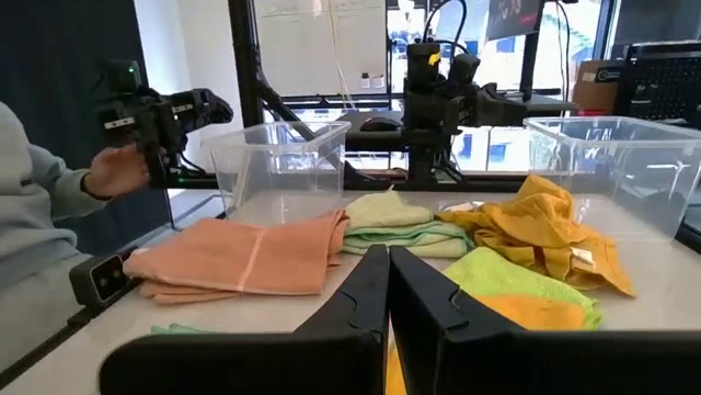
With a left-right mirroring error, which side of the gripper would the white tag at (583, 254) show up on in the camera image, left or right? left
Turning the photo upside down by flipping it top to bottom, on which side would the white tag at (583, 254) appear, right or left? right
